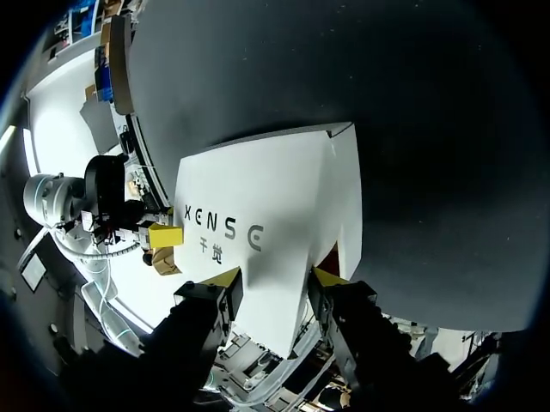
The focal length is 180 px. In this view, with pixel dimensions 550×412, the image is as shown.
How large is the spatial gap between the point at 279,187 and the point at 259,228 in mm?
30

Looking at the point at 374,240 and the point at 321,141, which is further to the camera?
the point at 374,240

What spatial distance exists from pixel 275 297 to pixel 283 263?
0.026 m

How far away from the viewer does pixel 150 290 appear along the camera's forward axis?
276.7 centimetres

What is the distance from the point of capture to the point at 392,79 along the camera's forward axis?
2.96 inches

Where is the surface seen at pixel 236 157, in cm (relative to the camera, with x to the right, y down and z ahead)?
(-3.0, -3.6, 12.7)

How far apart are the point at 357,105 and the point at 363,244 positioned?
4.93 inches

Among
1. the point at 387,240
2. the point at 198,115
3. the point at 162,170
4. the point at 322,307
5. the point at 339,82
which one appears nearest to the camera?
the point at 322,307

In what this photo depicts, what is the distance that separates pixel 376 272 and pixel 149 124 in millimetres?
631

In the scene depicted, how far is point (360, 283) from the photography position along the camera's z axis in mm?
76

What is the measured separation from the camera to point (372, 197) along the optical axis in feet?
0.431

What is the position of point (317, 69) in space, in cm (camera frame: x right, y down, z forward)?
(3.0, -10.0, 10.3)

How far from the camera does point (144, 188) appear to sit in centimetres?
127.1

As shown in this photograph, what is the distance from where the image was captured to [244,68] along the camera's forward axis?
13.7 cm

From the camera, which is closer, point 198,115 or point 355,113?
point 355,113

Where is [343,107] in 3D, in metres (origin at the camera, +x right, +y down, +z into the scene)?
(0.047, -0.071, 0.110)

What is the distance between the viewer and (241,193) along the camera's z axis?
12.2 centimetres

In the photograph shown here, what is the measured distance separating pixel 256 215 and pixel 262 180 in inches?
0.86

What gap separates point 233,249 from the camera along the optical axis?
0.420 ft

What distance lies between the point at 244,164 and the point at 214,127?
0.448 ft

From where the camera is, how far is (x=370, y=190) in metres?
0.129

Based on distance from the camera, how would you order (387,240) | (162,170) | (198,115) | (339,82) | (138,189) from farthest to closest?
(138,189)
(162,170)
(198,115)
(387,240)
(339,82)

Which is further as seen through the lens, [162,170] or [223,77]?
[162,170]
